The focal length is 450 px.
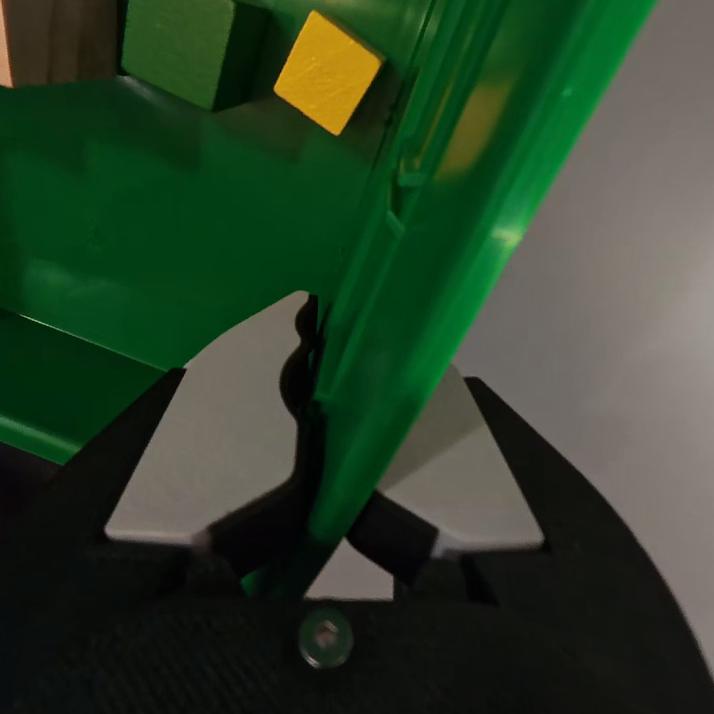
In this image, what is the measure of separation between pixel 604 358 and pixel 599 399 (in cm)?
2.0

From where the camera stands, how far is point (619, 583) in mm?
65

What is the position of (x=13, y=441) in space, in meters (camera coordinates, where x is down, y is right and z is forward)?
(0.031, -0.128, 0.161)

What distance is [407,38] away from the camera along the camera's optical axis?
0.12 m

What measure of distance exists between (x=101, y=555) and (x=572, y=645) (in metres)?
0.06

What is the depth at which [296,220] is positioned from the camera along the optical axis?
0.15 meters

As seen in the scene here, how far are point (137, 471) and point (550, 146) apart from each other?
0.07 m

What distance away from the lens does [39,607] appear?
0.06m

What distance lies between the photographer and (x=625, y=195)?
0.14 metres

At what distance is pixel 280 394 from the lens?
0.295 feet

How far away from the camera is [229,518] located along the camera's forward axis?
67 mm

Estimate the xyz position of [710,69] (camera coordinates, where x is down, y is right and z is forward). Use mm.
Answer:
(-78, 95, 123)

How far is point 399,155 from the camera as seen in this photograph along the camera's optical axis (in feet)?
0.29

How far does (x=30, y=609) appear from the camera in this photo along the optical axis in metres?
0.06

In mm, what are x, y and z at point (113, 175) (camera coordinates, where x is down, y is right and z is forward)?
(-65, -87, 150)

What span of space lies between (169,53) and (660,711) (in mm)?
143
